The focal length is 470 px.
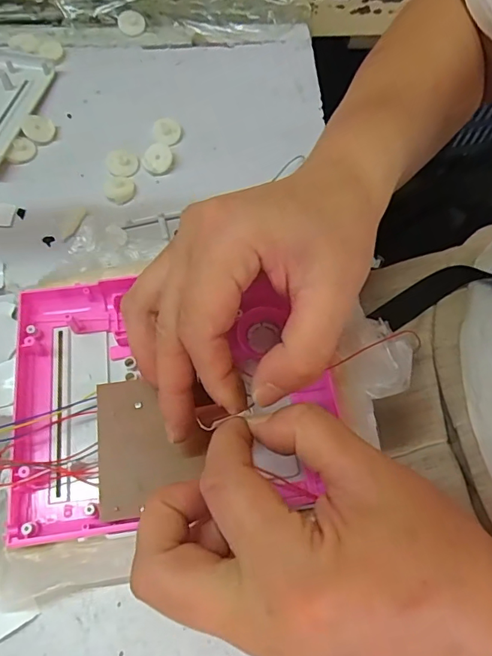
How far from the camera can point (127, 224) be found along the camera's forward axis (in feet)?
1.10

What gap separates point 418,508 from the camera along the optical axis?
159 millimetres

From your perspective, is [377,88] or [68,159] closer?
[377,88]

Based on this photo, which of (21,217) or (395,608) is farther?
(21,217)

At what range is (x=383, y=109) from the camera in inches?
9.39

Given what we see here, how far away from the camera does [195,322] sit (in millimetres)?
184

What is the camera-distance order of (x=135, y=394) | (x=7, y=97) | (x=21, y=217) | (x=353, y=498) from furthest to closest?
(x=7, y=97) → (x=21, y=217) → (x=135, y=394) → (x=353, y=498)

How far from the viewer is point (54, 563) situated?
21.6 centimetres

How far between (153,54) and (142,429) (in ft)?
1.11

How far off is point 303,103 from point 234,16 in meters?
0.12

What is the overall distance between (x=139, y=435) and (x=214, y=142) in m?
0.24

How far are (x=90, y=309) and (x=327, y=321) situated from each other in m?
0.15

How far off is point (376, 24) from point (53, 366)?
453 millimetres

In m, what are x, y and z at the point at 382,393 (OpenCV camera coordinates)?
(0.076, 0.037, 0.263)

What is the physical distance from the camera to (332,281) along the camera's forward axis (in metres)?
0.19

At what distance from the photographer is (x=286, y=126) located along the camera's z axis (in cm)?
38.6

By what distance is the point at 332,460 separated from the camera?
0.568ft

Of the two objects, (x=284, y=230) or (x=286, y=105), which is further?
(x=286, y=105)

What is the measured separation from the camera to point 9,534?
21.6cm

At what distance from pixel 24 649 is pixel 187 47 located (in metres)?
0.45

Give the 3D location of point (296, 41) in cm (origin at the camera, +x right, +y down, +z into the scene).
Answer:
(4.5, -25.5, 42.2)

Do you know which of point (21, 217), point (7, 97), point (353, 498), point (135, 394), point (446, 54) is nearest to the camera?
point (353, 498)

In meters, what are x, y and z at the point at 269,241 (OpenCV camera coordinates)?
(0.009, -0.033, 0.179)
